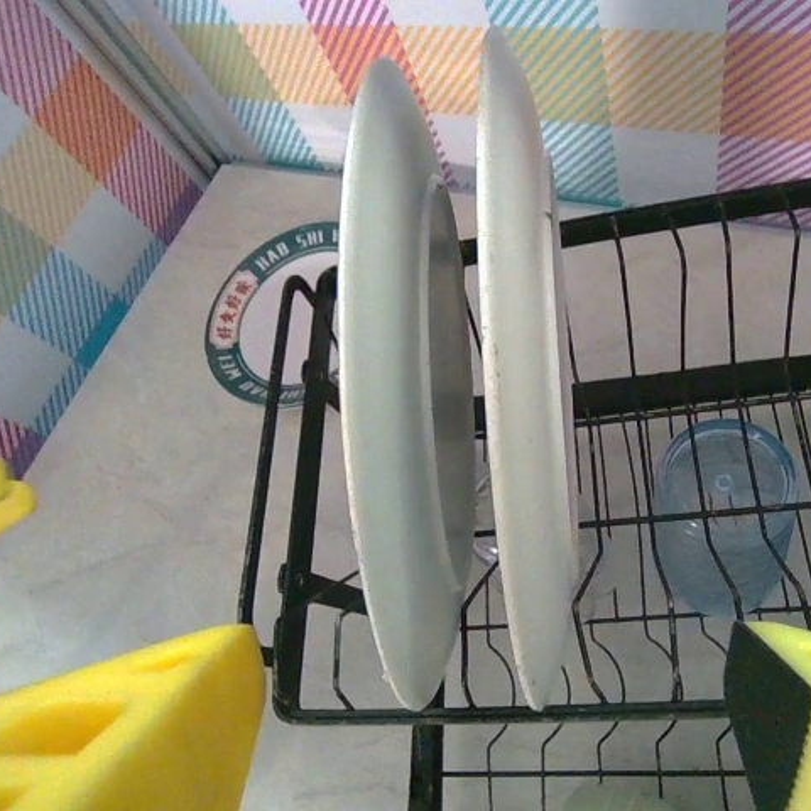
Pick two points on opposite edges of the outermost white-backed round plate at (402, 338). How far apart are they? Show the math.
Actual span ≈ 17.1 cm
Edge pixels: (394, 64), (417, 709)
Span in the image = sqrt((417 - 394)^2 + (709 - 64)^2) = 645 px
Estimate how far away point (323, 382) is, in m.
0.310
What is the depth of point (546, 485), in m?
0.144
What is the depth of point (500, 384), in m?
0.127
